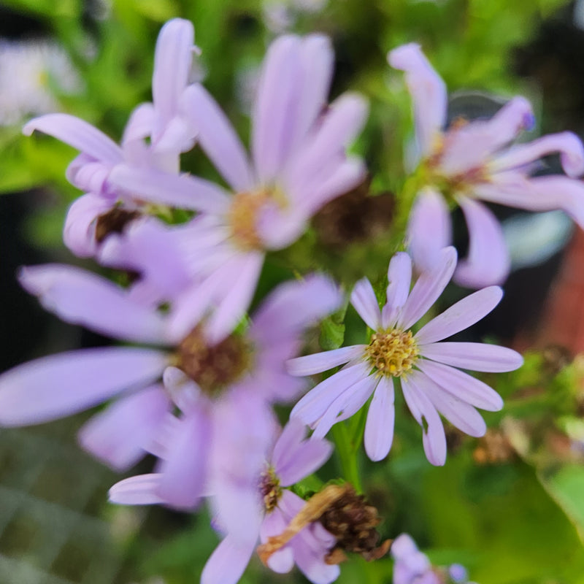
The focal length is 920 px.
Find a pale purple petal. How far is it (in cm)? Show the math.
Location: (91, 303)
Opposite edges: (21, 271), (163, 335)
Size in pixels = sqrt((163 - 21)**2 + (335 - 271)**2) = 156 px
Real size ~ 1.4 cm
Distance = focal length * real size / size in pixels = 920 * 1.4 / 156 = 8.3 cm
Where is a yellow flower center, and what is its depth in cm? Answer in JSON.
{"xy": [250, 215], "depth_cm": 8.8}
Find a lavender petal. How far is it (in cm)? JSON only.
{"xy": [482, 248], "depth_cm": 9.5}
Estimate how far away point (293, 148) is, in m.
0.08
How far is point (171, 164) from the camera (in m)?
0.09
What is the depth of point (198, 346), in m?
0.09
